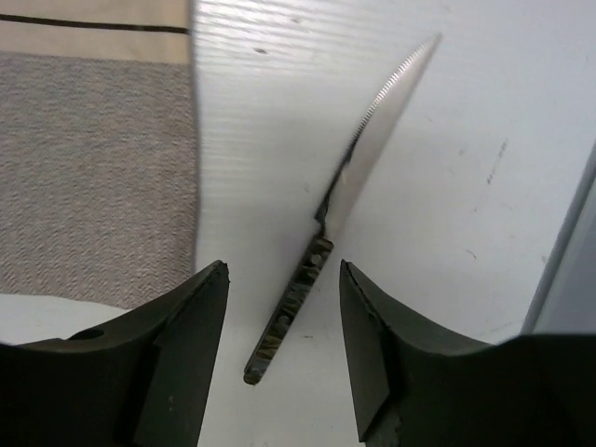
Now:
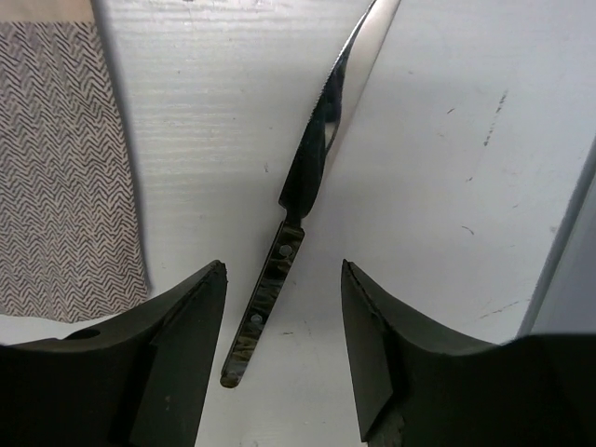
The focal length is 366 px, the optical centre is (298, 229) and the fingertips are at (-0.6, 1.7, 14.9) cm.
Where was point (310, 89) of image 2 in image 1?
[349, 127]
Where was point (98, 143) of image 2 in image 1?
[174, 157]
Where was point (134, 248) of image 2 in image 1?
[189, 247]
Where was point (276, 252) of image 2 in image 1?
[308, 260]
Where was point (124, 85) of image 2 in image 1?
[200, 112]
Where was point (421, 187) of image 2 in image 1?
[433, 214]
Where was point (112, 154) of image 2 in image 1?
[184, 166]
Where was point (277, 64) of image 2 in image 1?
[324, 105]
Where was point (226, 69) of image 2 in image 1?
[283, 106]
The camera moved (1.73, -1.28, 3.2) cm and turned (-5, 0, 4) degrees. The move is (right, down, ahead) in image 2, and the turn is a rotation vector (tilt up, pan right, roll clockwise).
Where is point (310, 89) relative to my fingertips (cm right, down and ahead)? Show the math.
Same point in image 1: (349, 127)
Lens distortion: small
With the camera's turn undone = (349, 127) rotated by (5, 0, -4) degrees = (342, 88)
Disparity in x = 342 − 310 = 32 px
Pixels from centre = 342 − 298 = 44 px
Depth = (focal length × move right − pixels from centre × move ahead) / disparity = (366 × 1.73 − 44 × 3.2) / 32 = (633.18 − 140.8) / 32 = 492.38 / 32 = 15.4 cm
Right of the camera = (x − centre x) × depth / focal length = (310 − 298) × 15.4 / 366 = 0.5 cm
Down from the camera = (y − centre y) × depth / focal length = (89 − 229) × 15.4 / 366 = -5.9 cm
Offset = (right, down, depth) − fingertips = (0.5, -5.9, 15.4) − (-0.6, 1.7, 14.9) = (1.1, -7.6, 0.5) cm
Would closing now pinch that exact spot? no
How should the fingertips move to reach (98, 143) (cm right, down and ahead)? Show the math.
Same point in image 1: (174, 157)
Lens distortion: small
With the camera's turn undone = (174, 157) rotated by (5, 0, -4) degrees = (166, 132)
Disparity in x = 166 − 98 = 68 px
Pixels from centre = 166 − 298 = -132 px
Depth = (focal length × move right − pixels from centre × move ahead) / disparity = (366 × 1.73 − (-132) × 3.2) / 68 = (633.18 − (-422.4)) / 68 = 1055.58 / 68 = 15.5 cm
Right of the camera = (x − centre x) × depth / focal length = (98 − 298) × 15.5 / 366 = -8.5 cm
Down from the camera = (y − centre y) × depth / focal length = (143 − 229) × 15.5 / 366 = -3.6 cm
Offset = (right, down, depth) − fingertips = (-8.5, -3.6, 15.5) − (-0.6, 1.7, 14.9) = (-7.9, -5.3, 0.6) cm
Would closing now pinch that exact spot? no
